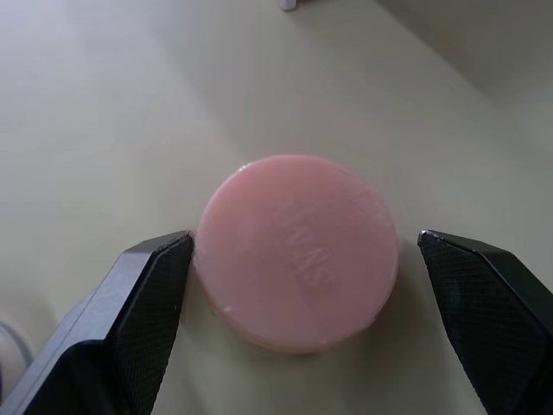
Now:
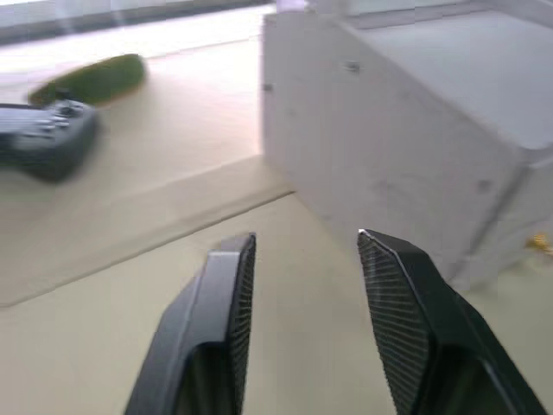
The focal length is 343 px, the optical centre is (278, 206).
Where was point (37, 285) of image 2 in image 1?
out of view
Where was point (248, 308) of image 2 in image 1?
on the gripper
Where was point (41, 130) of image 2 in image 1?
out of view
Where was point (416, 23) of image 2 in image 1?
out of view
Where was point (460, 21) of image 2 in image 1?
out of view
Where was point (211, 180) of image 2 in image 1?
out of view
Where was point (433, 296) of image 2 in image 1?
on the gripper
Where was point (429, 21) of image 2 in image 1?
out of view
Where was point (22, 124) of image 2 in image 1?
out of view
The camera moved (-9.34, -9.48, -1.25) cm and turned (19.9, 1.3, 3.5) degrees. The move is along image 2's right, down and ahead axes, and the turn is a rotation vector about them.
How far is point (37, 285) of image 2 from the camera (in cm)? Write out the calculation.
Same point in image 1: out of view, so can't triangulate
Depth by eye ≈ 21.5 cm
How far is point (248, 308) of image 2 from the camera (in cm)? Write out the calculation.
Same point in image 1: it moves with the camera, so can't triangulate
Depth by eye ≈ 7.4 cm
